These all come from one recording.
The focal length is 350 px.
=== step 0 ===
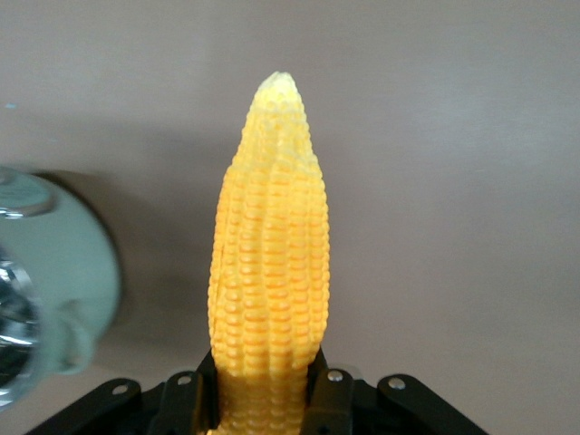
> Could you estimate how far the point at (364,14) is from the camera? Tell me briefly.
It's 0.333 m away.
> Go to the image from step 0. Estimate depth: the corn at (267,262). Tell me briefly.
Maybe 0.114 m.
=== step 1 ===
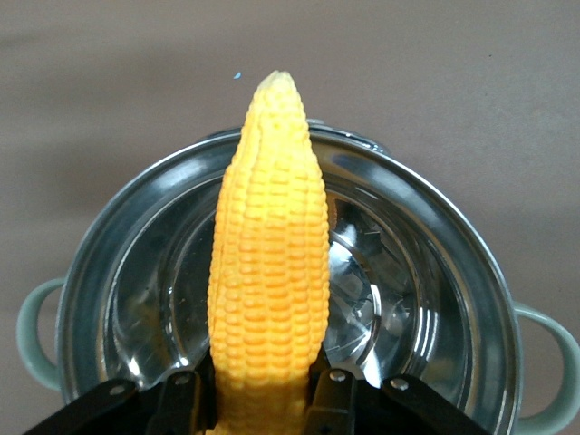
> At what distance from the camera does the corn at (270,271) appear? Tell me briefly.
Somewhere near 0.119 m.
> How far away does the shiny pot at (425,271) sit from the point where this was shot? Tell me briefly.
It's about 0.203 m away.
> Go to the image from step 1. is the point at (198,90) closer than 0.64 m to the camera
Yes.
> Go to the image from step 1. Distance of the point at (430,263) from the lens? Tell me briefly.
Close to 0.195 m.
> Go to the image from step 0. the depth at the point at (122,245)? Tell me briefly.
The point at (122,245) sits about 0.432 m away.
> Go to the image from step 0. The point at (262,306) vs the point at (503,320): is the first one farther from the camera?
No.
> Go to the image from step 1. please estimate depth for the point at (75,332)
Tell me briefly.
The point at (75,332) sits about 0.175 m away.
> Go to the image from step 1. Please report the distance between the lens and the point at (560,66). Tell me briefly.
Estimated at 0.268 m.
